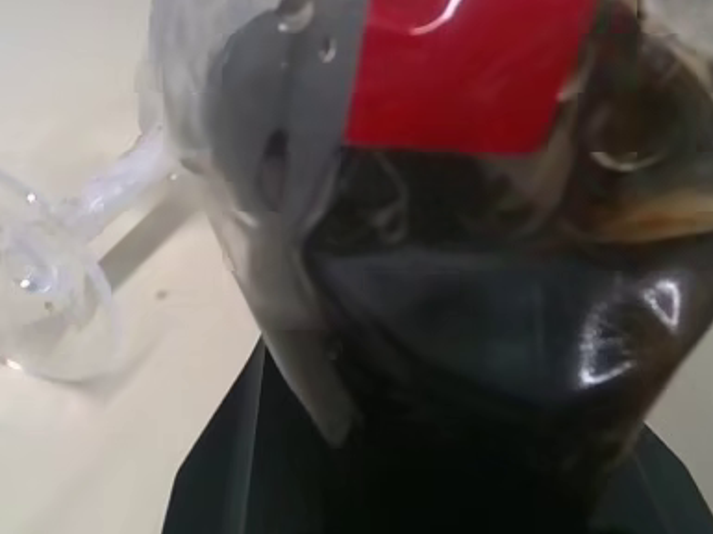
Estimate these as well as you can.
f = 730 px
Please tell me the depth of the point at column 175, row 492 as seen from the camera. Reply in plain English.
Seen from the camera, the point at column 175, row 492 lies at a depth of 2.5 inches.
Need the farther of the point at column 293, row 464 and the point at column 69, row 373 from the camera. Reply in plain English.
Between the point at column 293, row 464 and the point at column 69, row 373, the object deeper in the scene is the point at column 69, row 373.
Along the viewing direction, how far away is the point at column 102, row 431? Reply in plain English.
The distance from the camera to the point at column 102, row 431 is 7.5 inches.
